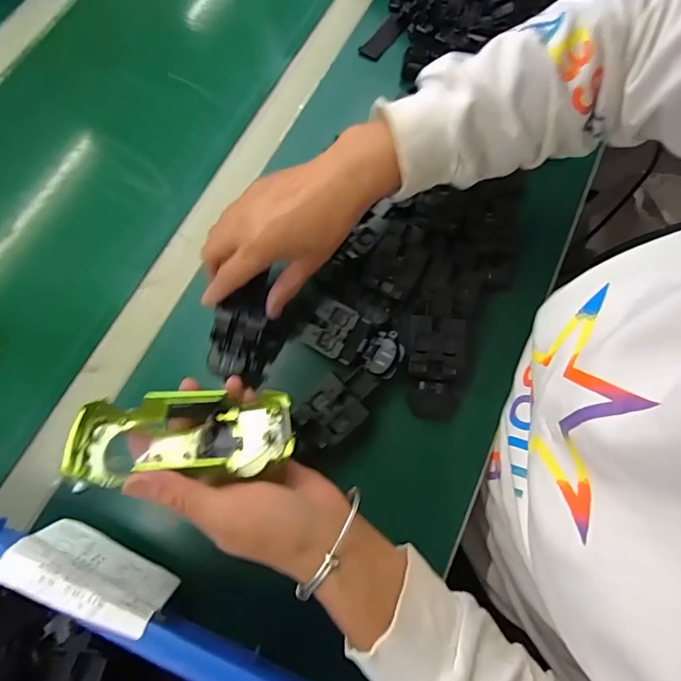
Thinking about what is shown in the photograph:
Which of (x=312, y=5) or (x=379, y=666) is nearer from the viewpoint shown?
(x=379, y=666)

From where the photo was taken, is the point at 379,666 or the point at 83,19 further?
the point at 83,19

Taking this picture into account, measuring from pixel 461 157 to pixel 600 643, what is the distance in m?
0.276

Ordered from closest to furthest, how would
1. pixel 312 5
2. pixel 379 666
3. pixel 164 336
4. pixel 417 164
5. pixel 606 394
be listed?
1. pixel 606 394
2. pixel 379 666
3. pixel 417 164
4. pixel 164 336
5. pixel 312 5

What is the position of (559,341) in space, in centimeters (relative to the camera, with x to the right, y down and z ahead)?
(13.1, -0.2, 27.5)

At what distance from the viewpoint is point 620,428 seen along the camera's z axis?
0.698 feet

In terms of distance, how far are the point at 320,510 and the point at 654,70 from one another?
12.81 inches

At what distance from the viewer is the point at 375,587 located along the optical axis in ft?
0.899

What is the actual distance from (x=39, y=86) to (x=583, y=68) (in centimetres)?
53.1

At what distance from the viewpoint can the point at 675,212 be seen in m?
0.807

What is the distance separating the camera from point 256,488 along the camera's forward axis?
27.6 centimetres

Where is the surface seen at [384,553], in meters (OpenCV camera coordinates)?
(0.027, 0.129, 0.296)

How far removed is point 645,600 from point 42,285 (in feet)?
1.648

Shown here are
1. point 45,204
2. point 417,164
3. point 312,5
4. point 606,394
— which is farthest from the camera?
point 312,5

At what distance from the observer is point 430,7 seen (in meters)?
0.456

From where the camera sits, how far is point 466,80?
282 millimetres

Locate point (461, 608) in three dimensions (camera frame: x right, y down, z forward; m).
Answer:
(0.077, 0.169, 0.312)

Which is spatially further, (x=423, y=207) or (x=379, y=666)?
(x=423, y=207)

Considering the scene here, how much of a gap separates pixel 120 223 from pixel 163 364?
0.542ft

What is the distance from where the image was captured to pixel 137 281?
1.441 feet

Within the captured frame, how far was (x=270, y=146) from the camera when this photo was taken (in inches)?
18.18

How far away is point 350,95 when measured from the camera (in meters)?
0.470

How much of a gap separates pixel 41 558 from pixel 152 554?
0.253 feet
